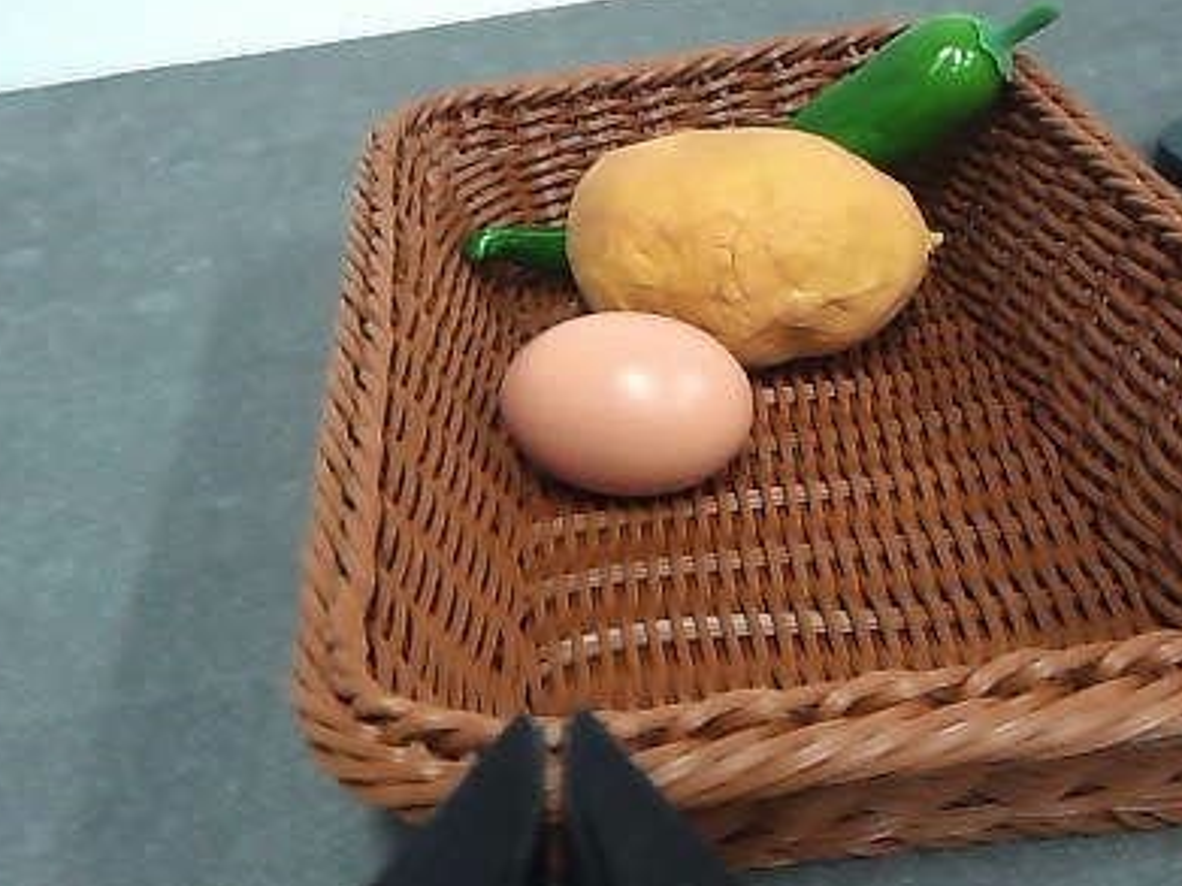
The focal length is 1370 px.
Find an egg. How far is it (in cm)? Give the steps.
Location: (624, 403)
Opposite edges: (500, 405), (751, 405)
Span in pixels = 751 - 500 = 251 px
True span ≈ 5.8 cm
Distance = focal length · true span / span in pixels = 1370 · 5.8 / 251 = 31.7 cm
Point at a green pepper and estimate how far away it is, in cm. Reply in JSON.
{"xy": [896, 89], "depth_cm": 38.3}
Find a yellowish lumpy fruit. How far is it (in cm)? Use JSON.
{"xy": [745, 240], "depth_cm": 33.4}
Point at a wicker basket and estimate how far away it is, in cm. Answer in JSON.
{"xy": [866, 742], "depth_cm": 19.4}
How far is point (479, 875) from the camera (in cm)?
9.2
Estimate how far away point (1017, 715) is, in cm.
19.5
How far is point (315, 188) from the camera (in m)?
0.545
